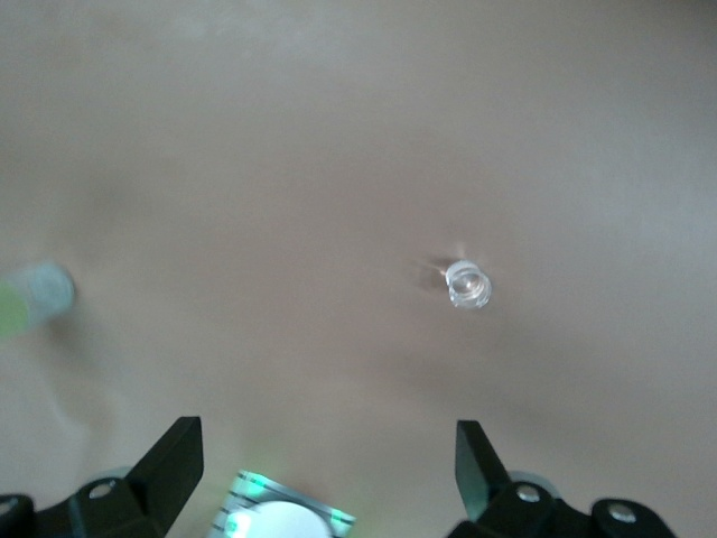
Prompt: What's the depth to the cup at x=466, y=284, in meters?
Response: 0.53 meters

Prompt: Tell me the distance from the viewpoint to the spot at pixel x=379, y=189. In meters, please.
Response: 0.54 meters

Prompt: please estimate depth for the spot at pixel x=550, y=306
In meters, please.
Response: 0.56 meters

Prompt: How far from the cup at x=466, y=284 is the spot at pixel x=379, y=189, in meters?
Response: 0.16 meters

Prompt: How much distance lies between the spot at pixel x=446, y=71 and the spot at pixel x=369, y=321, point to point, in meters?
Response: 0.32 meters

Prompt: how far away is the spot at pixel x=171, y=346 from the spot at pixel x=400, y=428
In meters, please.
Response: 0.35 meters

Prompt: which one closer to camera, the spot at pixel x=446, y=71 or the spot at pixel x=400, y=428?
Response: the spot at pixel x=446, y=71

